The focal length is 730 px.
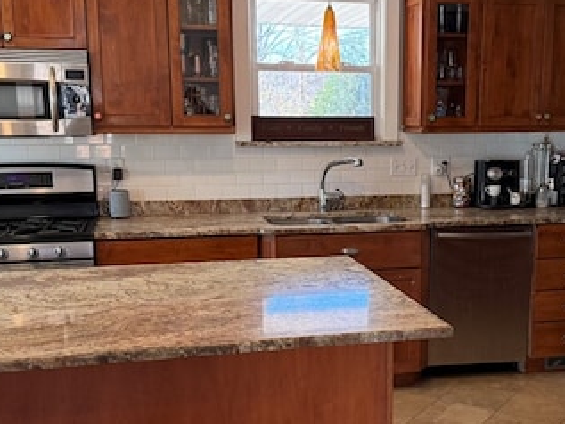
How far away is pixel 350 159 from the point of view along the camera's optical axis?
4.47m

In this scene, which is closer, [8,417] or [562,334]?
[8,417]

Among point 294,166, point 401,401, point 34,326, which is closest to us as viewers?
point 34,326

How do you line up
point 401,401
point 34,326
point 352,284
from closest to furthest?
point 34,326, point 352,284, point 401,401

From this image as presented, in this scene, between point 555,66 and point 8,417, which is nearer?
point 8,417

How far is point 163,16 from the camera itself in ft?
12.9

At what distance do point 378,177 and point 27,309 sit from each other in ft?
9.16

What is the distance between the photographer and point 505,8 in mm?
4158

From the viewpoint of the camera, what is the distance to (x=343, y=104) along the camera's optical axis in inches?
178

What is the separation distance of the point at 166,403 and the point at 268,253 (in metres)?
1.71

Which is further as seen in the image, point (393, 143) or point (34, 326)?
point (393, 143)

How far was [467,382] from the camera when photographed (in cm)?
405

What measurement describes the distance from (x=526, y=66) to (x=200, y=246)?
84.6 inches

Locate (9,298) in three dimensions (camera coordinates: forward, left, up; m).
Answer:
(2.29, 0.82, -0.26)

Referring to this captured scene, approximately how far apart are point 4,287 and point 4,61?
1.78 metres

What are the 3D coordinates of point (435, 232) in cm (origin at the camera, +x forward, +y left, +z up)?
(396, -84, -11)

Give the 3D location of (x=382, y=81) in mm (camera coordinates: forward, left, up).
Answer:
(4464, -614, 798)

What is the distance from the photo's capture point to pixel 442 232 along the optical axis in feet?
13.0

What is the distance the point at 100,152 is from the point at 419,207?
1.93 meters

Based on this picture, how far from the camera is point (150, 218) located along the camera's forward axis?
13.9ft

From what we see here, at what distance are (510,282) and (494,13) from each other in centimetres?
154

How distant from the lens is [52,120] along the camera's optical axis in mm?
3858

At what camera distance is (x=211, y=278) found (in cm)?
250
